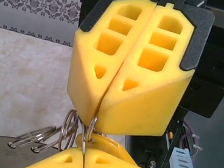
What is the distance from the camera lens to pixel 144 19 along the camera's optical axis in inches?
4.23

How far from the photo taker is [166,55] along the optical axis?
96 millimetres

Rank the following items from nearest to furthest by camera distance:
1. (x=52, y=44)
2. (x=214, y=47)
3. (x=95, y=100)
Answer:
(x=95, y=100)
(x=214, y=47)
(x=52, y=44)

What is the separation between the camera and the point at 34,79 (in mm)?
531

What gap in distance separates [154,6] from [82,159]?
0.247 ft

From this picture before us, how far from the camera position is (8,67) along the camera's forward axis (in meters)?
0.536

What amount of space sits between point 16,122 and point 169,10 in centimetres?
38.9

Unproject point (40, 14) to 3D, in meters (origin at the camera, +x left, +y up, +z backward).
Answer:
(0.217, 0.212, -0.701)

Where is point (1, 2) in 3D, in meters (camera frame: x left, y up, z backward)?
(0.337, 0.249, -0.687)

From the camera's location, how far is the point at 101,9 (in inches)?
4.31

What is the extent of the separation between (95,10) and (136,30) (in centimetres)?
2.2

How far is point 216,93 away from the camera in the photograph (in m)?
0.148

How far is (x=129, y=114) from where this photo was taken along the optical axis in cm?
8.9

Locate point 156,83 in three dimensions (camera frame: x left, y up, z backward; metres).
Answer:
(-0.016, 0.000, -0.088)

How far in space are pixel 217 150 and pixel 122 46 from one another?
49.3 centimetres

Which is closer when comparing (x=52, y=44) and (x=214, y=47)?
(x=214, y=47)

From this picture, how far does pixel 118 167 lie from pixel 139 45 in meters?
0.047

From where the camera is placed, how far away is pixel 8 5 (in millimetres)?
689

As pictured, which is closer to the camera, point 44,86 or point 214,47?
point 214,47

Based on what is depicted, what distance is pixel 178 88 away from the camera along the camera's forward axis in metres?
0.093

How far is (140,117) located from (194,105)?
0.245 ft

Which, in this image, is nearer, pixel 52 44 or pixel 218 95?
pixel 218 95

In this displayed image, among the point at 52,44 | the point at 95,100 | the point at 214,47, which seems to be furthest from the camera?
the point at 52,44
